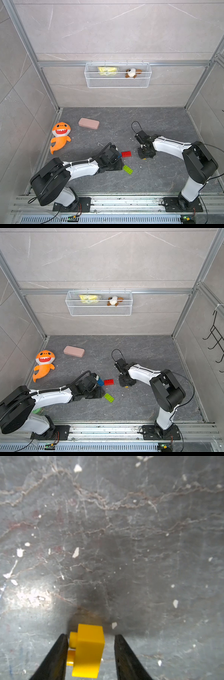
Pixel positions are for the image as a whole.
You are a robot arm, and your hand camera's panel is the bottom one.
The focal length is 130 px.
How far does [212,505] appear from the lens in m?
0.088

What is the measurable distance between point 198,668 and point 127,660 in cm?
9.7

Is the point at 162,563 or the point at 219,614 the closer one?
the point at 162,563

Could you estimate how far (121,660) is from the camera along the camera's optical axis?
0.077m

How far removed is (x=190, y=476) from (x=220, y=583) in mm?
73

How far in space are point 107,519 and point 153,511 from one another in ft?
0.095

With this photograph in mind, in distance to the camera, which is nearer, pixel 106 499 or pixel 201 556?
pixel 106 499

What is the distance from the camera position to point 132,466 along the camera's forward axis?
7.3 cm

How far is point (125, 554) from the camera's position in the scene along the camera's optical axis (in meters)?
0.085

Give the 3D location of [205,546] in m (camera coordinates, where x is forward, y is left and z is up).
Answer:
(0.095, -0.061, 0.013)

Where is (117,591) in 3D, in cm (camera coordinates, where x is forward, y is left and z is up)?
(9.1, -0.3, -1.6)

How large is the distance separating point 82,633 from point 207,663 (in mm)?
118

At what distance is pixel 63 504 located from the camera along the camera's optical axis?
7.0cm

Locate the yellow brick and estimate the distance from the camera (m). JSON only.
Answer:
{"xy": [88, 652], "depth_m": 0.082}

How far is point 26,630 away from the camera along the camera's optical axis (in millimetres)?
85

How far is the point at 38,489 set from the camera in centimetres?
6.5

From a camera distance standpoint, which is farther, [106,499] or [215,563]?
[215,563]

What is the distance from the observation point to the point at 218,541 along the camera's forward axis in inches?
3.75
